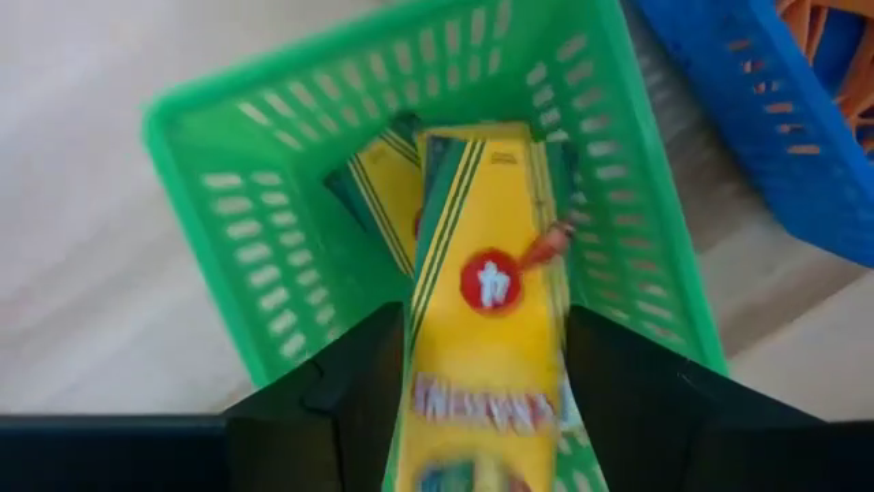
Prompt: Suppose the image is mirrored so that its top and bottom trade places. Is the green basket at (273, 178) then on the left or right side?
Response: left

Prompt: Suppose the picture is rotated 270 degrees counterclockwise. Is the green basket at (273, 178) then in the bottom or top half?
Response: top

